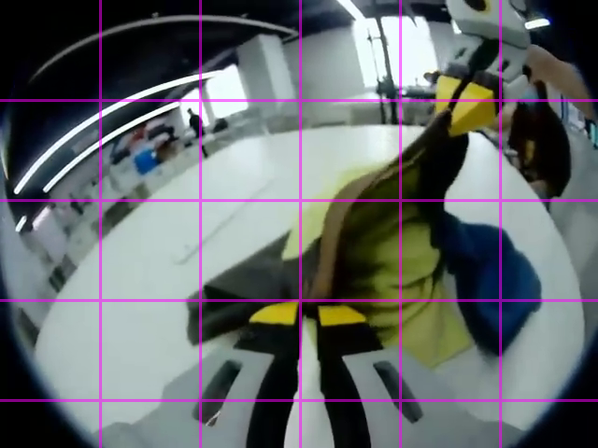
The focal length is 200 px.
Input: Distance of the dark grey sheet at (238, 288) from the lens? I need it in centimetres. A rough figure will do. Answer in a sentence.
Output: From where the picture was taken, the dark grey sheet at (238, 288) is about 16 centimeters away.
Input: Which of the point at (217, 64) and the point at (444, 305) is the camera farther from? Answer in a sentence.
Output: Comparing how far the point at (217, 64) and the point at (444, 305) are from the camera, the farther is the point at (217, 64).
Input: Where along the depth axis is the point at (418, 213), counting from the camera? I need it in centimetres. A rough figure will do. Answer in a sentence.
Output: In this image, the depth of the point at (418, 213) is roughly 14 centimeters.
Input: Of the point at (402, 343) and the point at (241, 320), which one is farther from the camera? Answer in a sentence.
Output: Between the point at (241, 320) and the point at (402, 343), the more distant from the lens is the point at (241, 320).
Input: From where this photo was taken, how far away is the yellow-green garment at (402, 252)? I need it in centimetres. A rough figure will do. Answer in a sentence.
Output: Relative to the camera, the yellow-green garment at (402, 252) sits at a depth of 13 centimeters.
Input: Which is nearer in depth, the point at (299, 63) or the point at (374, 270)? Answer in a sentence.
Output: The point at (299, 63) and the point at (374, 270) differ in depth, and the closer of them is the point at (374, 270).
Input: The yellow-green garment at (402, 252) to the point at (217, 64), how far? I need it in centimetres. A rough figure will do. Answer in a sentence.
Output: The straight-line distance between the yellow-green garment at (402, 252) and the point at (217, 64) is 599 centimeters.
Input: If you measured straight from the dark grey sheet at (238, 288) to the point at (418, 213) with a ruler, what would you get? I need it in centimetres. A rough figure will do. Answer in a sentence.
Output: A straight line from the dark grey sheet at (238, 288) to the point at (418, 213) would be 16 centimeters long.
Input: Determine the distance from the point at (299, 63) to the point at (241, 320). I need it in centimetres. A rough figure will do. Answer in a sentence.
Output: Between the point at (299, 63) and the point at (241, 320), the distance is 533 centimeters.
